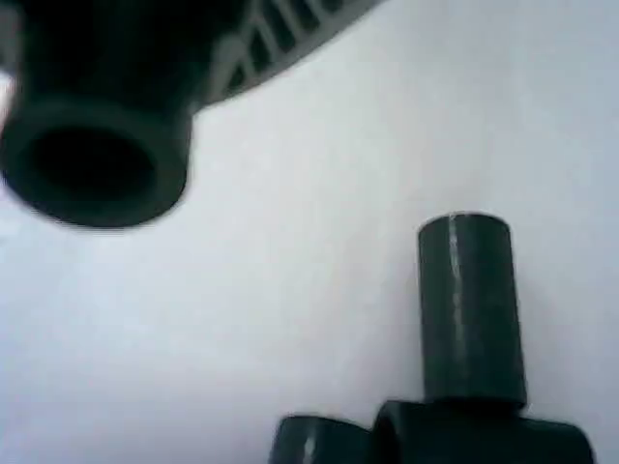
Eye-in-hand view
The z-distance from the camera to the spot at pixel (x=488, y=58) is 16.3 centimetres.
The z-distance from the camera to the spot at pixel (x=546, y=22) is 16.1 centimetres.
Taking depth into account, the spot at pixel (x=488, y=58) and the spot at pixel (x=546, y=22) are 2.4 centimetres apart.
